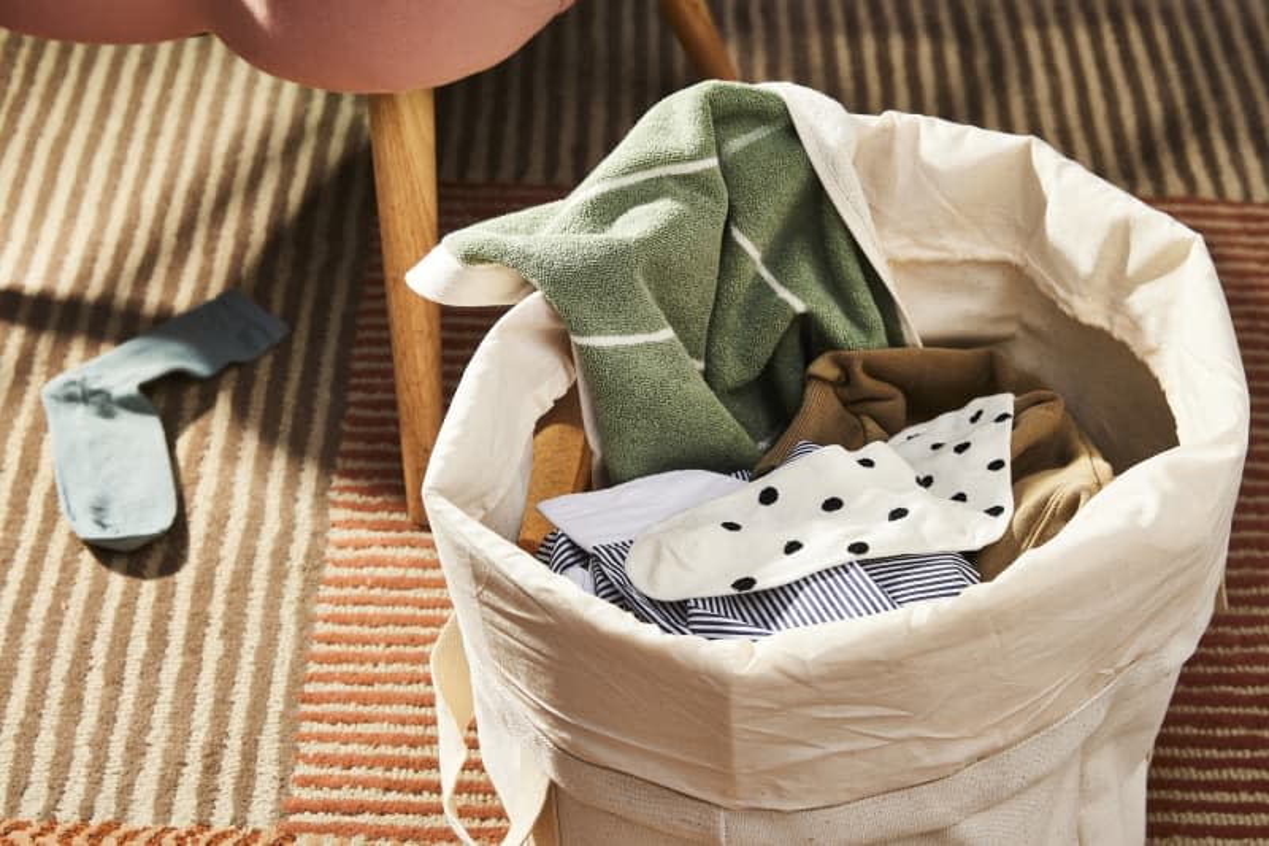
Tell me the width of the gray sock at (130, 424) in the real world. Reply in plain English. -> Width-wise, the gray sock at (130, 424) comes in at 0.10 m.
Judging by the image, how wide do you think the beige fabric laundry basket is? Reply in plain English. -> Width-wise, the beige fabric laundry basket comes in at 0.39 m.
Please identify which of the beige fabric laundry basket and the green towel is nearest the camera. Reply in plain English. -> Of the beige fabric laundry basket and the green towel, nearest the camera position is the beige fabric laundry basket.
